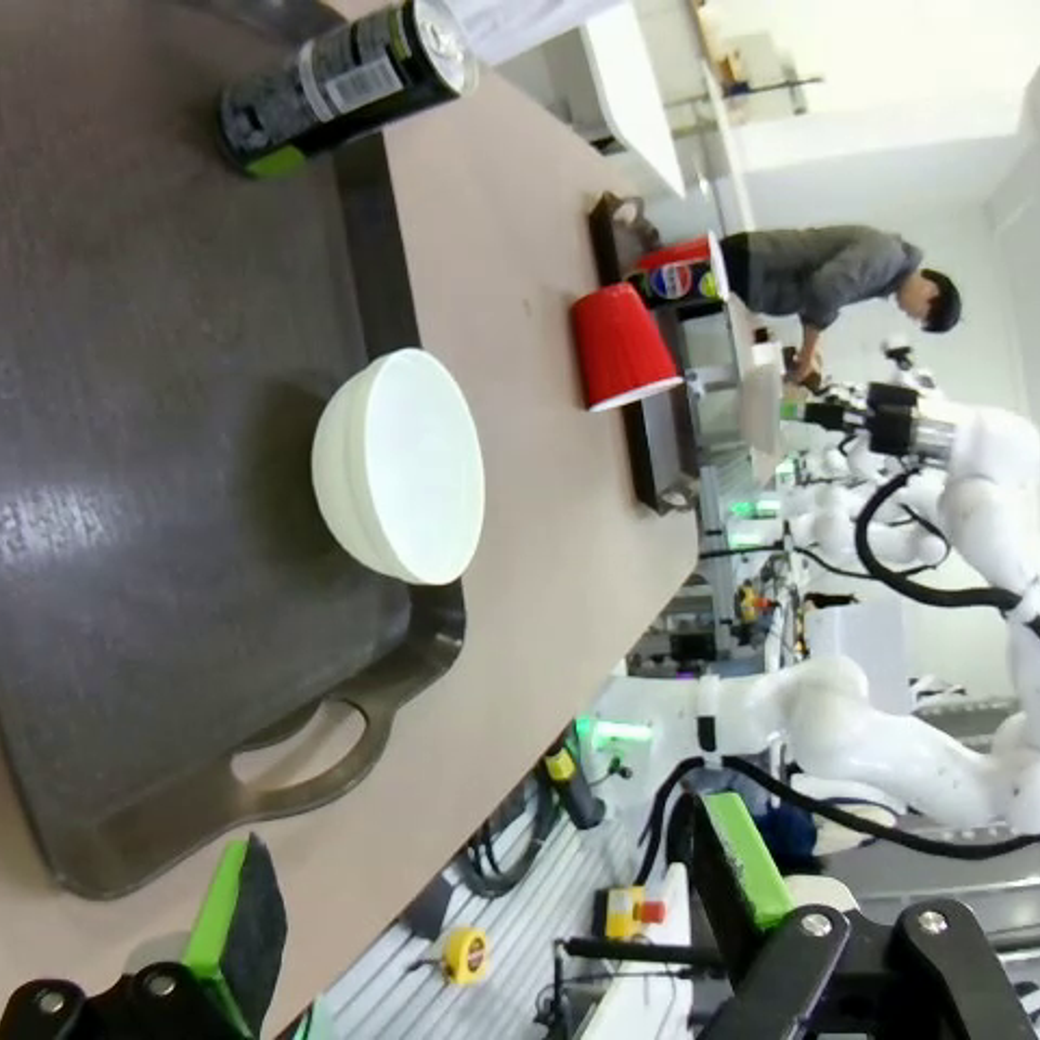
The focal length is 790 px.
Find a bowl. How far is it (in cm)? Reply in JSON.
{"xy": [395, 453], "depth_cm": 34.6}
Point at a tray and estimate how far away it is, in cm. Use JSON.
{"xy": [144, 315], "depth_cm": 28.7}
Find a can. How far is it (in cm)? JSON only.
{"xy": [395, 63], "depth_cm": 28.5}
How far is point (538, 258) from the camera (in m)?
0.695
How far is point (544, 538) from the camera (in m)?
0.640
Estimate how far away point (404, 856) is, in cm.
41.7
